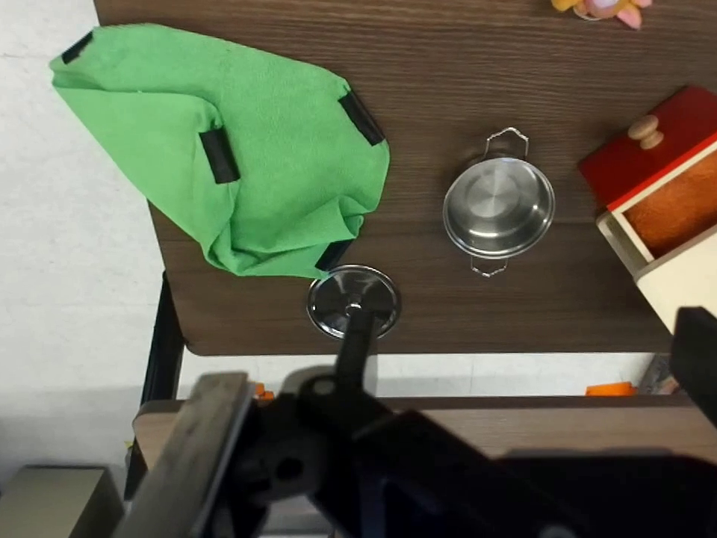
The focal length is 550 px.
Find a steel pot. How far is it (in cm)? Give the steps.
Pixel: (499, 199)
Endpoints: (452, 241), (537, 169)
Size in pixels = √((537 − 452)² + (241 − 169)²) = 111 px
Actual size ≈ 9.7 cm
Distance from the camera = focal length × actual size / size in pixels = 550 × 9.7 / 111 = 48.1 cm
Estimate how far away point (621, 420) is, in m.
0.524
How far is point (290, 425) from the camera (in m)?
0.110
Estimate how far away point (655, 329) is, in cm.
59.2
